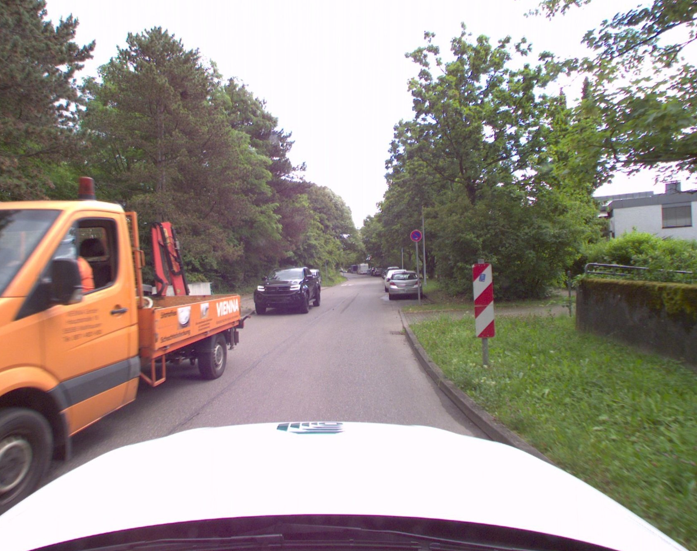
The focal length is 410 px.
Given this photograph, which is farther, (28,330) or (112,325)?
(112,325)

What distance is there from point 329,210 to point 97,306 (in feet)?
234

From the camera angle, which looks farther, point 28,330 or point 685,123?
point 685,123

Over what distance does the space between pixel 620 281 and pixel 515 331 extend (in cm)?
192

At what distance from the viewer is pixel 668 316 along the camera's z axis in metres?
5.80

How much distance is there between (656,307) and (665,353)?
0.60 m

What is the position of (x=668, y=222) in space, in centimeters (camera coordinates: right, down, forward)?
(2112, -353, 2956)

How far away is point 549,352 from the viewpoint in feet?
19.9

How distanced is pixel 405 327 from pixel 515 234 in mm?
6969

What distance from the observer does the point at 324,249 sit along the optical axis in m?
50.0

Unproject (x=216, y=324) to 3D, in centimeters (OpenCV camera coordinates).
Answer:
(-191, 69, 567)

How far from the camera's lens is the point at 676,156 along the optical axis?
5852mm

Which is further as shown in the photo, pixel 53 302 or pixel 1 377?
pixel 53 302

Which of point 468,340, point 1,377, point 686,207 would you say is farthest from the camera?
point 686,207

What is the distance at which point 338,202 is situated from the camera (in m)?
78.9

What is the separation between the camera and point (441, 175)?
1864 centimetres

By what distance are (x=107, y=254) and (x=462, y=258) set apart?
13292 mm

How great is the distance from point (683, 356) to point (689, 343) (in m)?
0.21

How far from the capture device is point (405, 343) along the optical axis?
28.0 ft

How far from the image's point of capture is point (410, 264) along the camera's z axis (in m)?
61.3

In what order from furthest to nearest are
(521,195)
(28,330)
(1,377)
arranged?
(521,195)
(28,330)
(1,377)

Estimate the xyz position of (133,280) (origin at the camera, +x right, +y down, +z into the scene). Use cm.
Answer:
(-223, 5, 397)

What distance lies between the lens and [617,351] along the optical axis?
6204 mm
